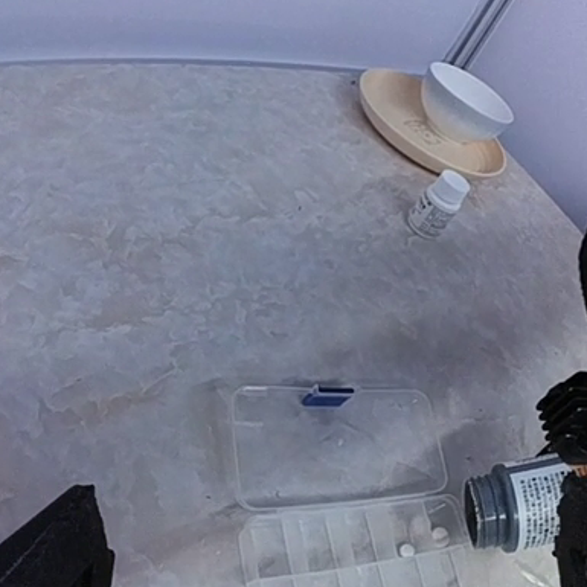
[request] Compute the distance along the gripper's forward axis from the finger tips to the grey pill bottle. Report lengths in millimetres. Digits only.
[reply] 100
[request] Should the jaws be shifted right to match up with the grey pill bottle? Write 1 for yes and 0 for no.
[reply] 1
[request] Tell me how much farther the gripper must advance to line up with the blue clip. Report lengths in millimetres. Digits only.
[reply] 176
